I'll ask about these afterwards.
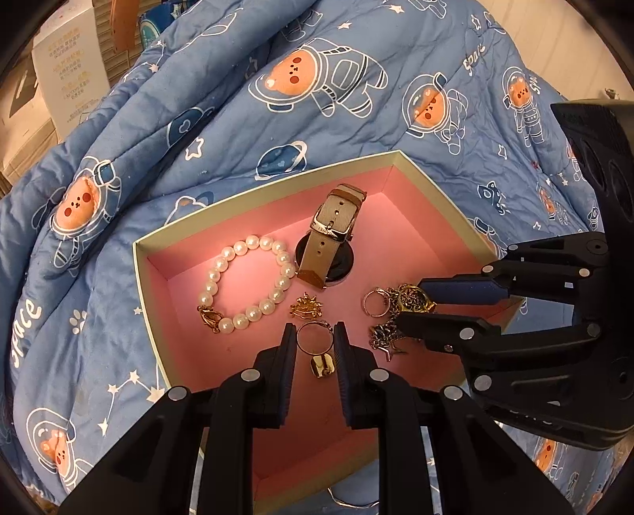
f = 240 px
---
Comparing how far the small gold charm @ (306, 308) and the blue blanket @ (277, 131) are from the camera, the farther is the blue blanket.
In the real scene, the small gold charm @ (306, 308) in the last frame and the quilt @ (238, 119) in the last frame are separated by 6.1 inches, point to point.
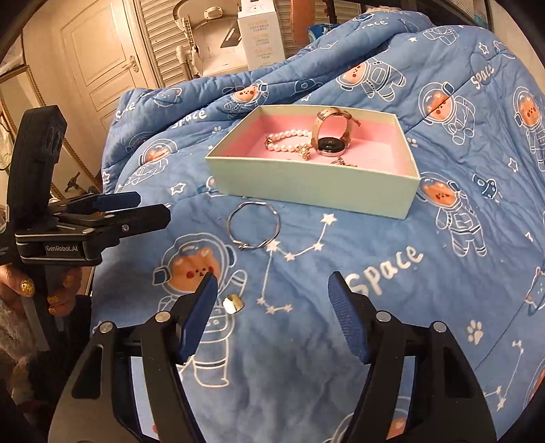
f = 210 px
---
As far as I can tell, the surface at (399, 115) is 9.8 inches from the camera.
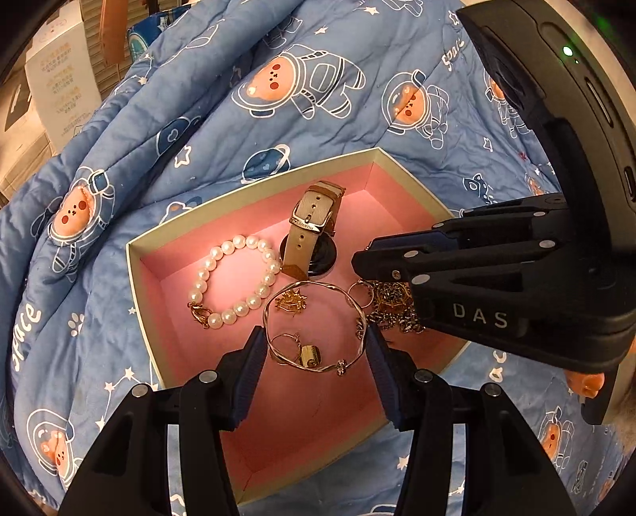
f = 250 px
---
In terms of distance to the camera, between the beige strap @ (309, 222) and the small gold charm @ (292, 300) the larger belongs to the small gold charm.
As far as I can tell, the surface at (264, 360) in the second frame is 4.5 inches from the camera.
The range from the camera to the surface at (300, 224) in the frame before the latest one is 7.3 inches.
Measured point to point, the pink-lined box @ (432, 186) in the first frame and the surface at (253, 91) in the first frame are 6.3 inches apart.
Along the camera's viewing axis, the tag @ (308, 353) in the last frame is 5.5 inches out.
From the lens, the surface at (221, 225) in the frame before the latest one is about 7.8 inches away.
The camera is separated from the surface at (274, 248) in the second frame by 6.9 inches.
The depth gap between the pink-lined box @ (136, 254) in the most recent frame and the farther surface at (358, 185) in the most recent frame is 3.5 inches.
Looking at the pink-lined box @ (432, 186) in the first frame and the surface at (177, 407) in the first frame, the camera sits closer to the surface at (177, 407) in the first frame.
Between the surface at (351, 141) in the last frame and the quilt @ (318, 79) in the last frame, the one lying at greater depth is the surface at (351, 141) in the last frame.
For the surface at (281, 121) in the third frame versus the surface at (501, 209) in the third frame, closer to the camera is the surface at (501, 209) in the third frame.
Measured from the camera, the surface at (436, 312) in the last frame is 2.8 inches away.
